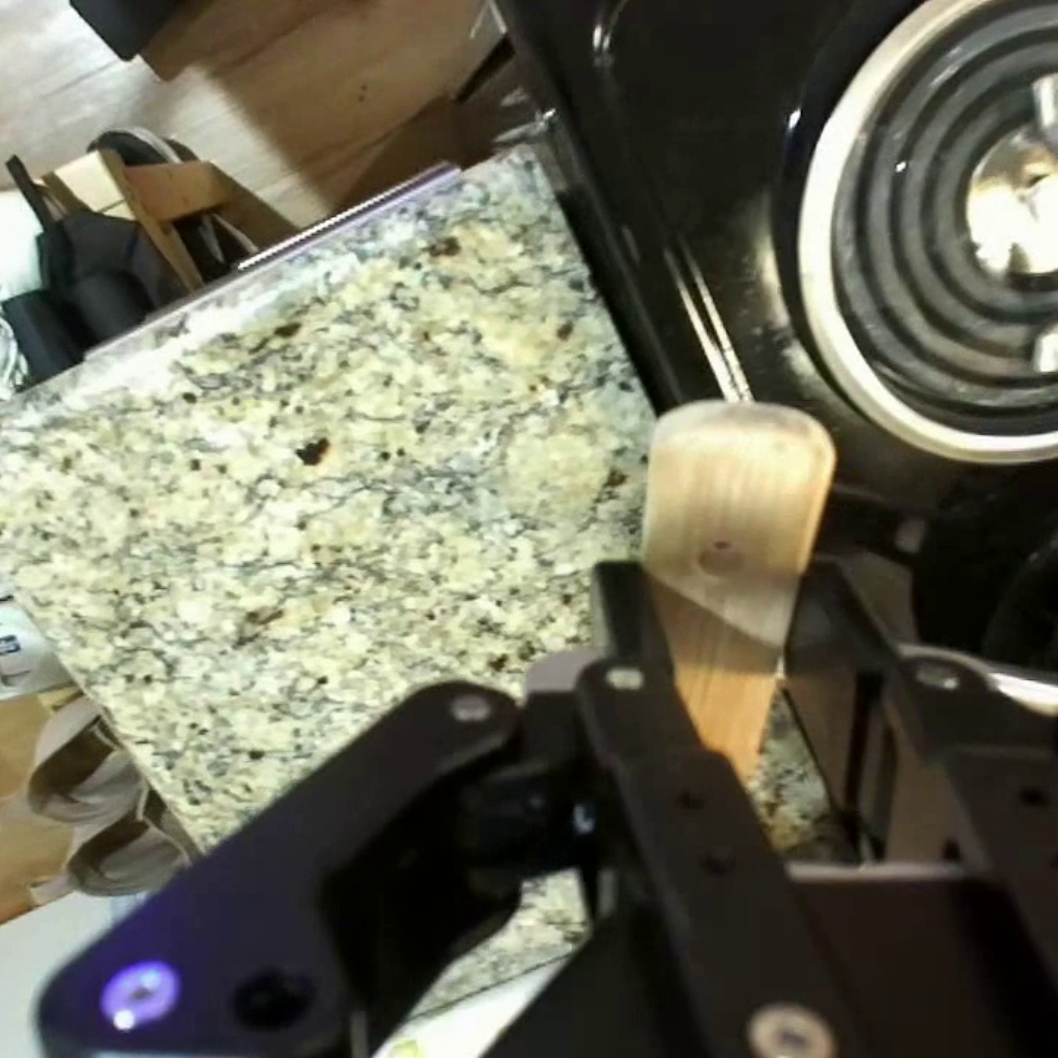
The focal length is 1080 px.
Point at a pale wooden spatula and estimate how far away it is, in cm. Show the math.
Pixel: (742, 457)
Edge pixels: (643, 562), (794, 600)
Apparent span = √((794 − 643)² + (600 − 562)²) = 156 px
True span ≈ 2.3 cm
Distance = focal length × true span / apparent span = 1080 × 2.3 / 156 = 15.9 cm
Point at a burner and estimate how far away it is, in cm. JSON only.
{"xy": [1049, 178], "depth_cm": 36.9}
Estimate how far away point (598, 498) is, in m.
0.466
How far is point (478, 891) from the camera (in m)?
0.121
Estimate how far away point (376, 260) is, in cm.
42.2
